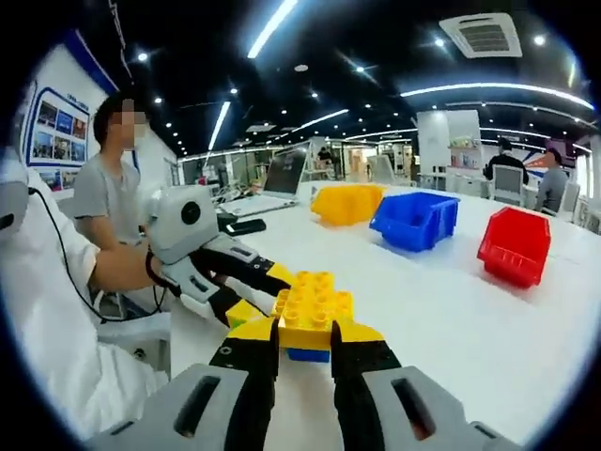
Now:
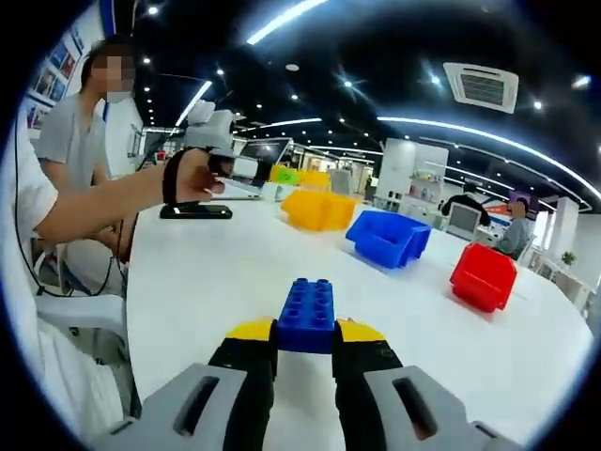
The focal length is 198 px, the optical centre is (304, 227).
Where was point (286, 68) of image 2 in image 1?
[296, 70]
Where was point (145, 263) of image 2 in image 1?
hidden
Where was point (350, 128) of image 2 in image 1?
[378, 111]
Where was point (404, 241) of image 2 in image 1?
[424, 221]
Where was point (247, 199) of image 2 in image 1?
[282, 207]
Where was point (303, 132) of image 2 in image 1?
[335, 127]
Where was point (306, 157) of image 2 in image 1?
[345, 150]
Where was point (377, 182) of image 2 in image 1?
[419, 160]
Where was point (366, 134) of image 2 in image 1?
[396, 114]
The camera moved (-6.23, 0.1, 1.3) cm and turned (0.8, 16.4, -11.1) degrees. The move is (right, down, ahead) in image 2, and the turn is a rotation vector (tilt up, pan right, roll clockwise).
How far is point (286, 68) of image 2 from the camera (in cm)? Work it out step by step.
Same point in image 1: (296, 70)
Lens distortion: too large to triangulate
Depth by eye ≈ 253.8 cm
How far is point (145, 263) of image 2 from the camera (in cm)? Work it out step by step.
Same point in image 1: hidden, so can't triangulate
Depth by eye ≈ 18.5 cm
